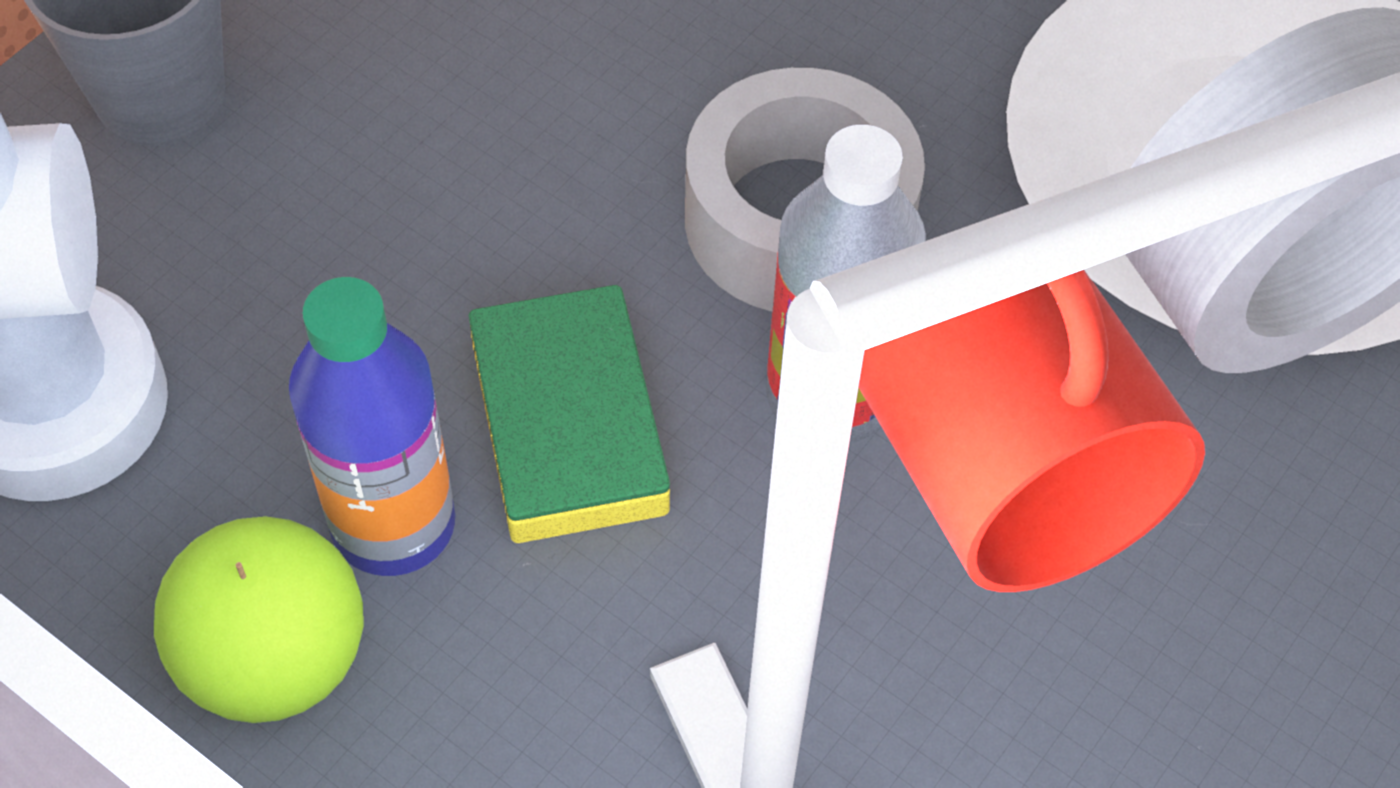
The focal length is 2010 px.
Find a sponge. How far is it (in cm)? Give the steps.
Location: (569, 414)
Edges: (489, 428), (648, 396)
Size in the image = sqrt((648 - 489)^2 + (428 - 396)^2) = 162 px
Actual size: about 7.2 cm
Distance from the camera = focal length * actual size / size in the image = 2010 * 7.2 / 162 = 89.3 cm
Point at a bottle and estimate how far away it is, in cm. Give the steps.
Location: (371, 432)
Edges: (304, 444), (436, 407)
Size in the image = sqrt((436 - 304)^2 + (444 - 407)^2) = 137 px
Actual size: about 5.4 cm
Distance from the camera = focal length * actual size / size in the image = 2010 * 5.4 / 137 = 79.2 cm
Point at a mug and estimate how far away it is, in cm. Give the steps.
Location: (1026, 416)
Edges: (921, 492), (1147, 359)
Size in the image = sqrt((1147 - 921)^2 + (492 - 359)^2) = 262 px
Actual size: about 7.4 cm
Distance from the camera = focal length * actual size / size in the image = 2010 * 7.4 / 262 = 56.8 cm
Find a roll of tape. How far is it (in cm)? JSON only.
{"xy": [1246, 243], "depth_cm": 57.1}
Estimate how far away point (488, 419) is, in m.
0.901
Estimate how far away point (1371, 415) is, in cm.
93.4
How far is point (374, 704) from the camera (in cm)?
84.9
